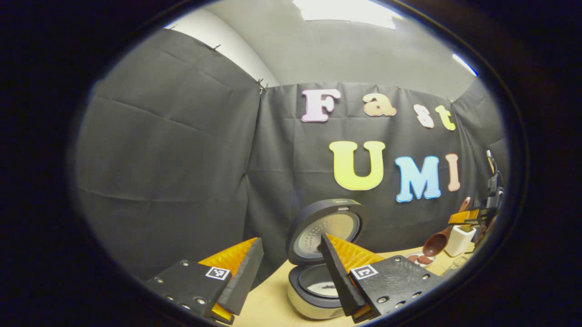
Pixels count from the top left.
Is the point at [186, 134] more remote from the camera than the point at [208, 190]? no
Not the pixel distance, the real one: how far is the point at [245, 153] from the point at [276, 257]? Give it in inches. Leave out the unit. 34.5
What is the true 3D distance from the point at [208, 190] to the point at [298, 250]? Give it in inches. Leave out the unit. 22.7
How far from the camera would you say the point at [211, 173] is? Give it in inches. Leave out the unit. 28.0
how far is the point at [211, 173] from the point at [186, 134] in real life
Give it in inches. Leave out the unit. 11.0
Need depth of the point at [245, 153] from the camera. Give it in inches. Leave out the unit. 38.3
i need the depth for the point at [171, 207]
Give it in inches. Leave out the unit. 18.1
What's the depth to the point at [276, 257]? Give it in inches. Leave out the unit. 32.5
